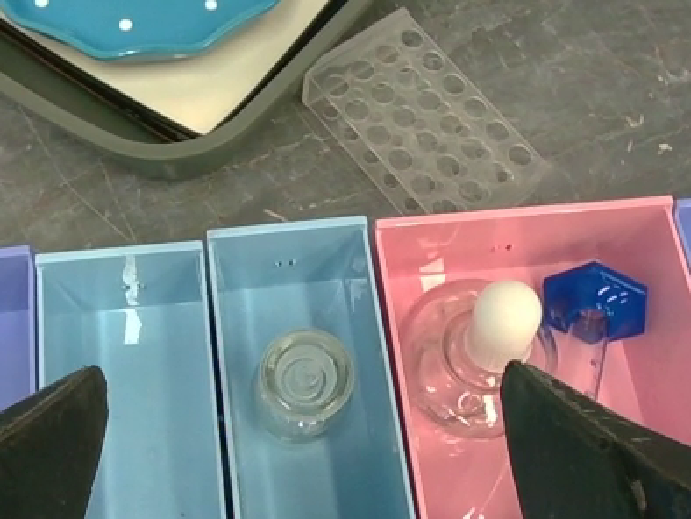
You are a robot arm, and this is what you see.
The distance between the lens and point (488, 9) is 47.0 cm.
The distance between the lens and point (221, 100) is 37.9 cm.
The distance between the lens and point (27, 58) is 40.0 cm.
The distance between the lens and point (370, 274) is 31.6 cm.
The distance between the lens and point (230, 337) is 36.8 cm.
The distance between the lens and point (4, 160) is 39.2 cm.
